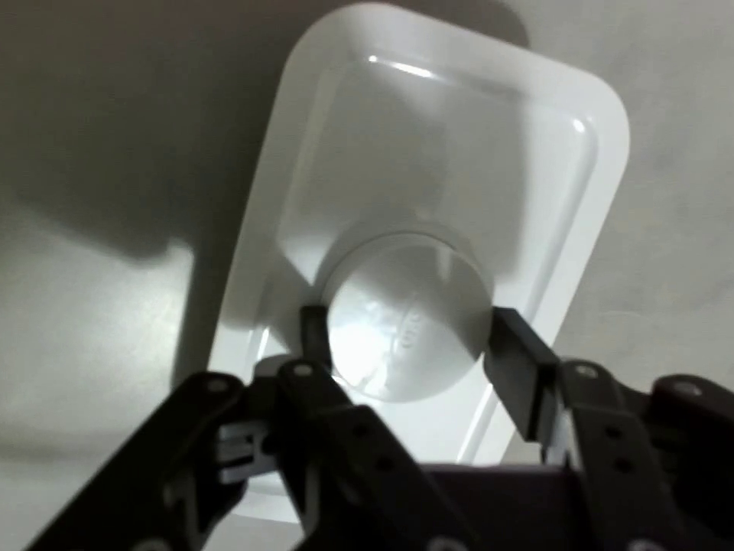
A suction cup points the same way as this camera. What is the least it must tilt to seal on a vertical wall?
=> 59 degrees.
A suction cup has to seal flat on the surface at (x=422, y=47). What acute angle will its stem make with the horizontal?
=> 75 degrees.
